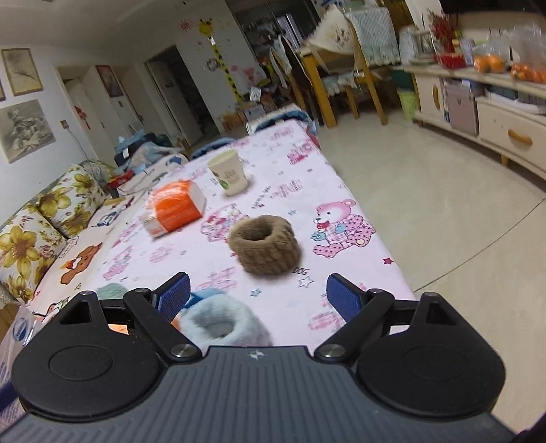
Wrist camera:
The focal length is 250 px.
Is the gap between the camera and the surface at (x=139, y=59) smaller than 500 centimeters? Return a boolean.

True

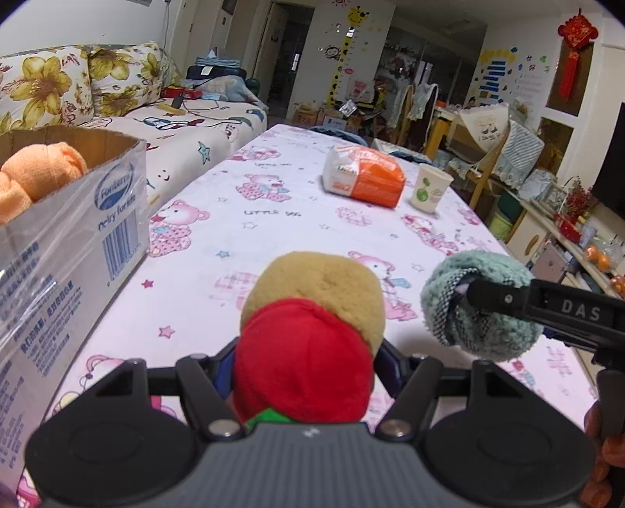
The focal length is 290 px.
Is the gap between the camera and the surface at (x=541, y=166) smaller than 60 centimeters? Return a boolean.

False

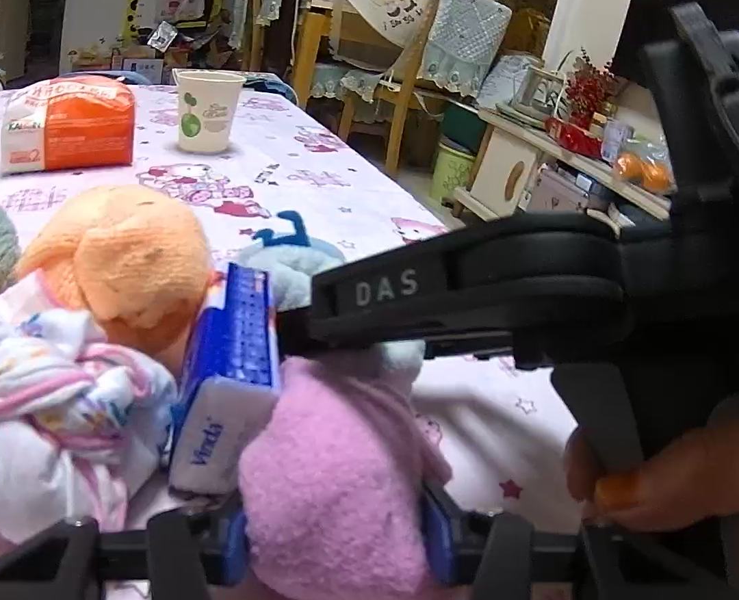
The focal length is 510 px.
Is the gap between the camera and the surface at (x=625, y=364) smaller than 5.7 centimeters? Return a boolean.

False

